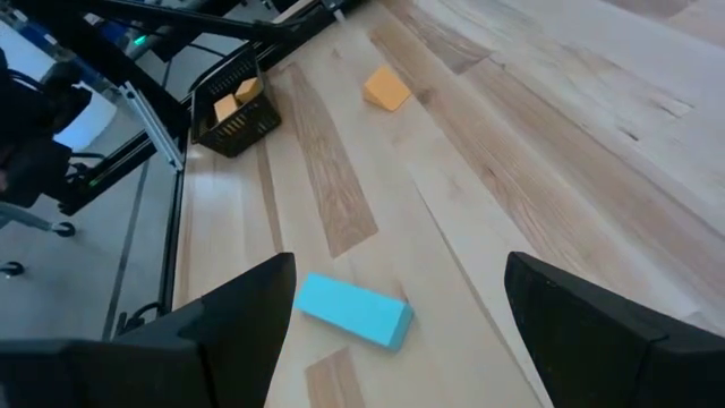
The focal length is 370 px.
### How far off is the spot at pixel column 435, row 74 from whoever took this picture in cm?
Approximately 37.5 cm.

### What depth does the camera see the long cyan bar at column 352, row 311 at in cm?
Approximately 25.4 cm.

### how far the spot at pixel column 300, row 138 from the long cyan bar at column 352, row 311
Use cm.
Approximately 24.4 cm.

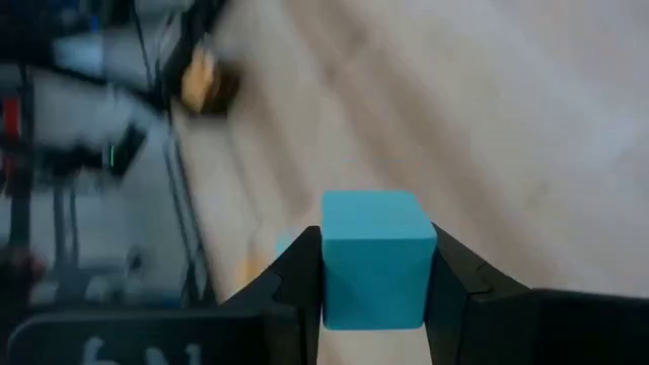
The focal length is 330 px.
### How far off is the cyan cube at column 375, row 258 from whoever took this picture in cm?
Approximately 8.2 cm.

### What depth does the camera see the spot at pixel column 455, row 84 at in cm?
Approximately 29.2 cm.

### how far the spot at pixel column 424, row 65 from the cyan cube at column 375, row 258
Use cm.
Approximately 27.9 cm.

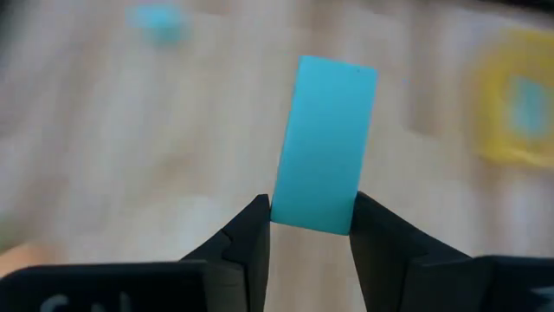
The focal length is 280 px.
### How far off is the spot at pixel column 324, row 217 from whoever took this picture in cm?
Approximately 9.7 cm.

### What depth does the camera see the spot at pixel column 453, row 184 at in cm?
Approximately 31.2 cm.

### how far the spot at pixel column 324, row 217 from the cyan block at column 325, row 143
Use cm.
Approximately 2.6 cm.

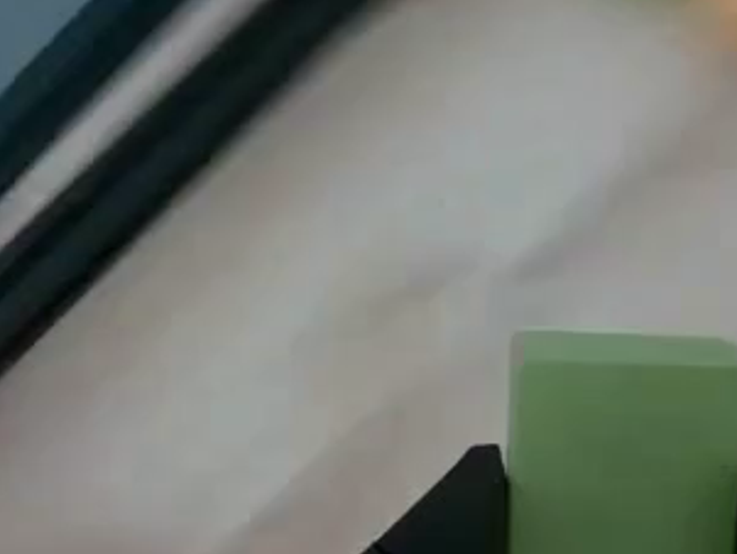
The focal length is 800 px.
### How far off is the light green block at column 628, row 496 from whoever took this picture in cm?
Approximately 9.6 cm.

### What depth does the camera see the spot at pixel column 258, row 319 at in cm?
Approximately 26.9 cm.

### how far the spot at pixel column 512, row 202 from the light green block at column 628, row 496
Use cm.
Approximately 16.1 cm.

